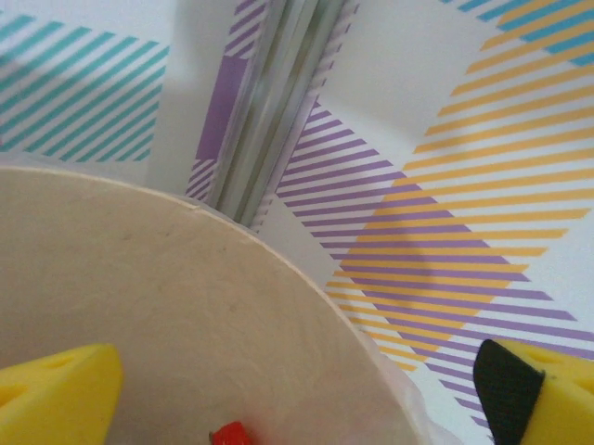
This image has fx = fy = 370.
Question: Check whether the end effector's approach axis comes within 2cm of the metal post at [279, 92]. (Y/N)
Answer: N

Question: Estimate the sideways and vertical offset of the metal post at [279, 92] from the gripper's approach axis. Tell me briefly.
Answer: It's 1.2cm left and 4.1cm up.

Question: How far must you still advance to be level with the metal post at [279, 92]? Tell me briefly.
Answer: I'd say 21.8cm.

